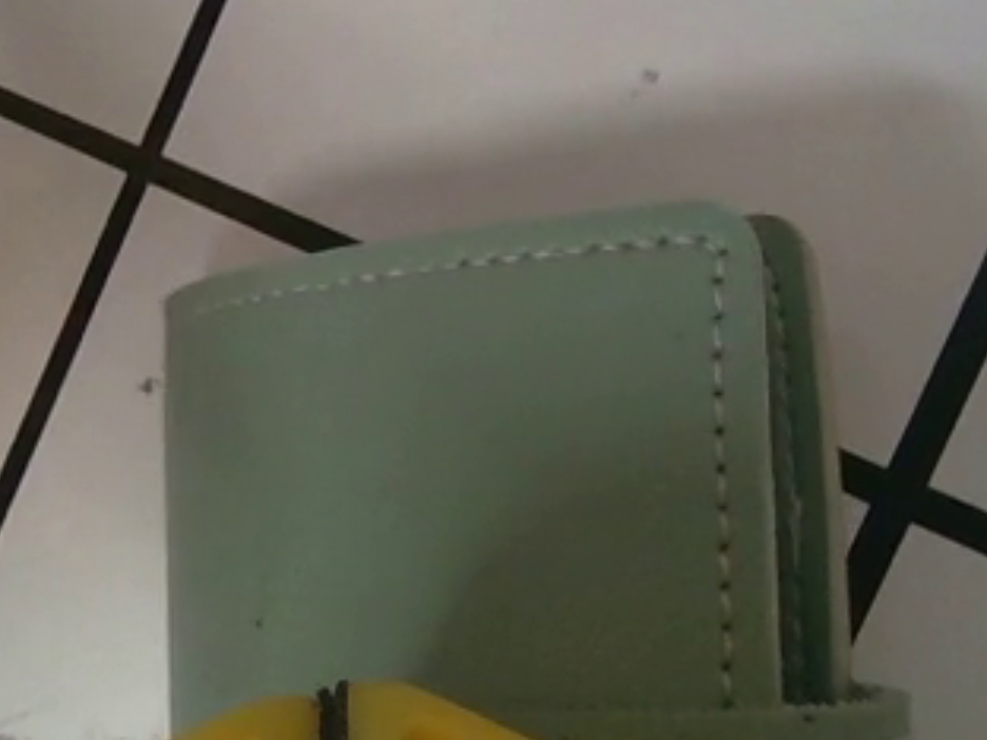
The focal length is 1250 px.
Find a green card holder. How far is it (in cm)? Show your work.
Pixel: (510, 466)
Edges: (173, 672), (843, 596)
Span in the image = sqrt((843 - 173)^2 + (672 - 596)^2) = 674 px
Real span ≈ 5.9 cm
Depth = focal length * real span / span in the image = 1250 * 5.9 / 674 = 10.9 cm
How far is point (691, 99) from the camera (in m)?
0.14
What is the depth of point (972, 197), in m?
0.12
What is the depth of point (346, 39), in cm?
15.7
